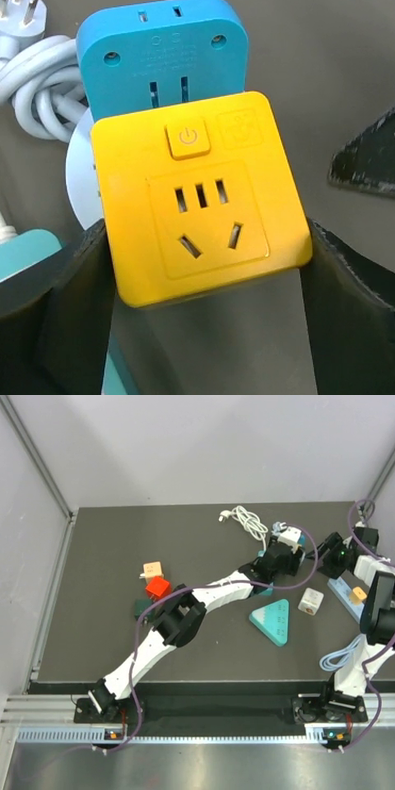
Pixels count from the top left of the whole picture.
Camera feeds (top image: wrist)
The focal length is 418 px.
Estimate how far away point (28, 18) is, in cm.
21.9
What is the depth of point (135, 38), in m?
0.139
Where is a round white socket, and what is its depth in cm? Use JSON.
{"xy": [82, 177], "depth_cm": 18.2}
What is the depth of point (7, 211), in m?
0.207
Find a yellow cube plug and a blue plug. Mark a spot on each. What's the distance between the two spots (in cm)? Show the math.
Yellow cube plug: pixel (200, 199), depth ≈ 12.5 cm
Blue plug: pixel (162, 42), depth ≈ 14.3 cm
Offset across the image ≈ 5.5 cm
Depth offset = 14.3 - 12.5 = 1.8 cm
Distance = √(offset across the image² + depth offset²) = √(5.5² + 1.8²) = 5.8 cm
